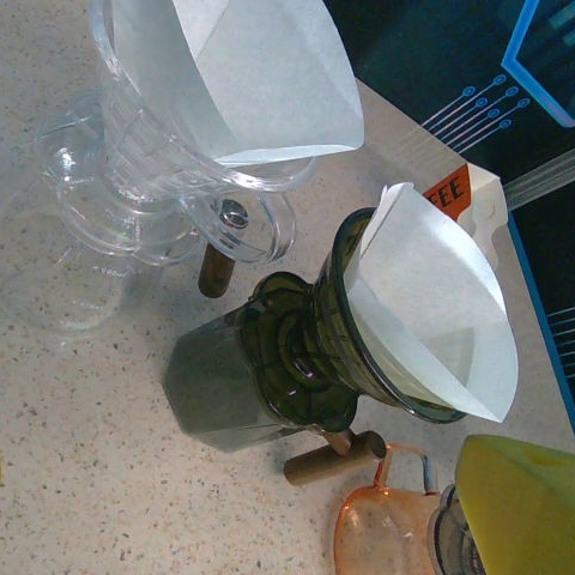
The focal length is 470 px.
If the gripper were lined up over the dark dripper @ 345,347 but meant to reach the dark server @ 225,388, which way should it shift in the image, left or right?

left

Would a person facing the camera see the dark dripper @ 345,347 to the left of the dark server @ 225,388?

yes

